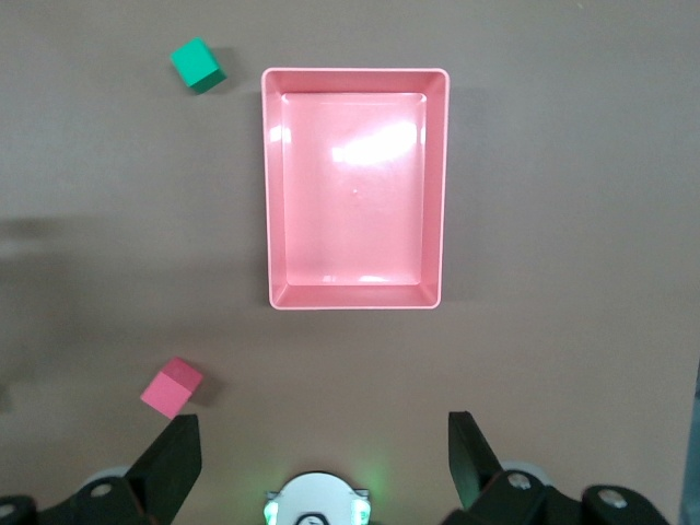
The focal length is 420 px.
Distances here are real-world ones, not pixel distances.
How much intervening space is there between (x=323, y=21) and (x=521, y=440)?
769 mm

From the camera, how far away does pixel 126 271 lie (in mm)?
685

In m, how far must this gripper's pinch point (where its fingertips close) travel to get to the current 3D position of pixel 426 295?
0.495

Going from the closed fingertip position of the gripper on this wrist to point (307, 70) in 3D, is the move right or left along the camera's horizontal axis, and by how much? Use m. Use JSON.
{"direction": "left", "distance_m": 0.047}

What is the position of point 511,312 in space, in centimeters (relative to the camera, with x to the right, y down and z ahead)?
(26.6, 8.0, 70.7)

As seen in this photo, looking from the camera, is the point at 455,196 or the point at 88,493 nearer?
the point at 88,493

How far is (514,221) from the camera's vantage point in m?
0.676

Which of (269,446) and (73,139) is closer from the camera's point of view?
(73,139)

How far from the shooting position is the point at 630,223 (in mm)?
679

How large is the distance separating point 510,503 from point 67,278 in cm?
77.6

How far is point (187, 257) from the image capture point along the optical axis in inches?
26.83

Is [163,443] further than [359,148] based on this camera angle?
No

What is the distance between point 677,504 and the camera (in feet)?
2.578

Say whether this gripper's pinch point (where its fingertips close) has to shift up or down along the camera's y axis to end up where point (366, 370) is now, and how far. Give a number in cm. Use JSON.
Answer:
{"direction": "down", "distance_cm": 12.1}

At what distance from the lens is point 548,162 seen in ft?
2.161

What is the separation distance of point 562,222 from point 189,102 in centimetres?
61.2

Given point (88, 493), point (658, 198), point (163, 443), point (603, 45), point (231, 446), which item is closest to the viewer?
point (88, 493)

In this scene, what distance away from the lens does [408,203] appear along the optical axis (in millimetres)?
669

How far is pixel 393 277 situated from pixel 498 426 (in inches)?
13.14

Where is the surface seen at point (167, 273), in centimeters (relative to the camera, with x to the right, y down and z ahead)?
(-30.1, 1.6, 68.7)

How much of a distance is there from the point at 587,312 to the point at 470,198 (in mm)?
282

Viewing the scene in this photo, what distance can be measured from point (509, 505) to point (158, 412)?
0.771 m

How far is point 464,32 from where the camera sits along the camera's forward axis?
0.620 m

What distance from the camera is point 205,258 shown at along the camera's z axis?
0.682 m

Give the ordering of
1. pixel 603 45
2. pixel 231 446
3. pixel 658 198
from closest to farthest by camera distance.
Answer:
1. pixel 603 45
2. pixel 658 198
3. pixel 231 446

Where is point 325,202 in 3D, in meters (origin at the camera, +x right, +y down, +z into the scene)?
(-0.043, -0.097, 0.669)

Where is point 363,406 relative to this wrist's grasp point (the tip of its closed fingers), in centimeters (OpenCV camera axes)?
(3.0, 18.8, 57.4)
